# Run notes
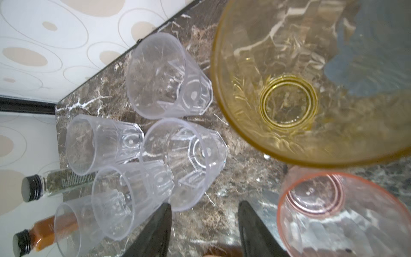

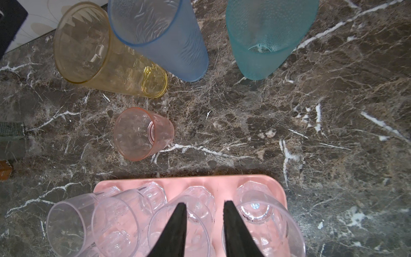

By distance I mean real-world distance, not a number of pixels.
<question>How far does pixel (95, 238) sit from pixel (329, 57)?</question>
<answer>approximately 42.5 centimeters</answer>
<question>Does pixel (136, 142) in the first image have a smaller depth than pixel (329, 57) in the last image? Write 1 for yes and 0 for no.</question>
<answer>0</answer>
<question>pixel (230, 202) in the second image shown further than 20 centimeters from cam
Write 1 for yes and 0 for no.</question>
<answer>0</answer>
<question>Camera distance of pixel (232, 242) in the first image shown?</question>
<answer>approximately 20.3 centimeters</answer>
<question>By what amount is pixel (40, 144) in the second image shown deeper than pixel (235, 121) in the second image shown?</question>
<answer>approximately 12.4 centimeters</answer>
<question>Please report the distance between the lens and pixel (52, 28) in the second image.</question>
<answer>approximately 39.3 centimeters</answer>
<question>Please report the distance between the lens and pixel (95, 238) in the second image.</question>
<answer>approximately 20.7 centimeters</answer>
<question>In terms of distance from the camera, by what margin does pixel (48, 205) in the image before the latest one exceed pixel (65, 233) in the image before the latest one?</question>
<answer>approximately 18.5 centimeters</answer>
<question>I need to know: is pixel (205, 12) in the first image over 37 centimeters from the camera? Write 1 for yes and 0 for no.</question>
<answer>0</answer>
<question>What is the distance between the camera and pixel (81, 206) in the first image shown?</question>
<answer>approximately 23.3 centimeters</answer>
